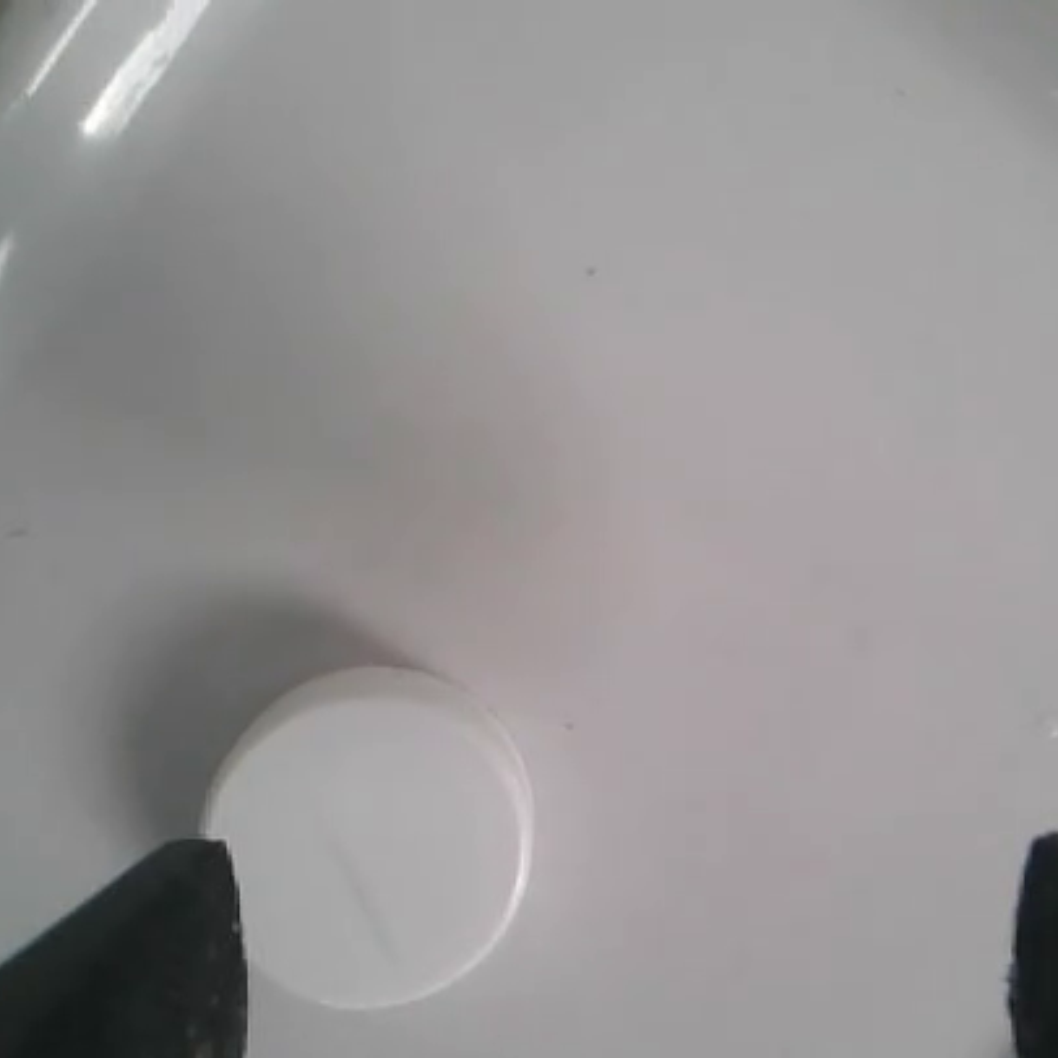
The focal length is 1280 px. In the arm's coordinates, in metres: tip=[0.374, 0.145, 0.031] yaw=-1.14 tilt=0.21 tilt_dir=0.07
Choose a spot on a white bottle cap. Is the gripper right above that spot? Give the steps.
White bottle cap: pixel (371, 806)
Where the gripper would land: (597, 774)
Error right in the image: about -0.029 m
Error up in the image: about 0.000 m
Image right, in the arm's axes = (cos(yaw), sin(yaw)) = (cos(-1.14), sin(-1.14)) = (0.418, -0.909)
Image up, in the arm's axes = (-sin(yaw), cos(yaw)) = (0.909, 0.418)
Move = error right * image right + error up * image up = -0.029 * (0.418, -0.909) + 0.000 * (0.909, 0.418) = (-0.012, 0.026) m
New position = tip + move = (0.374, 0.145) + (-0.012, 0.026) = (0.362, 0.171) m
Distance to move = sqrt((-0.012)^2 + 0.026^2) = 0.029 m
Lined up (within 0.02 m)? 0.029 >= 0.02, so no
